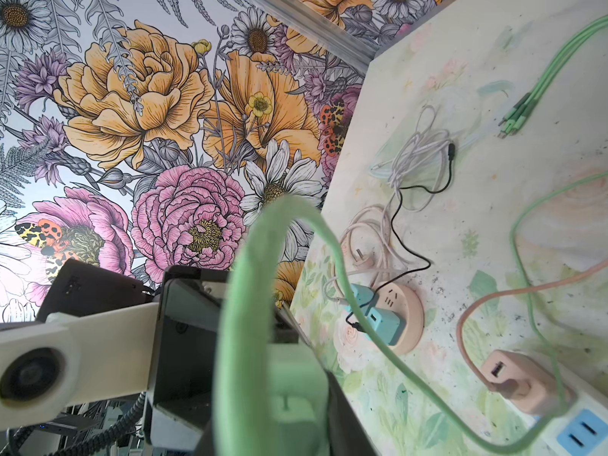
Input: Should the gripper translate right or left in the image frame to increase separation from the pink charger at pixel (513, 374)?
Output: Left
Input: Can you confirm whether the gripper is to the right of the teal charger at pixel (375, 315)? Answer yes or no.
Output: No
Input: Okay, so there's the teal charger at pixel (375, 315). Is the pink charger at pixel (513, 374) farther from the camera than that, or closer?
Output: Closer
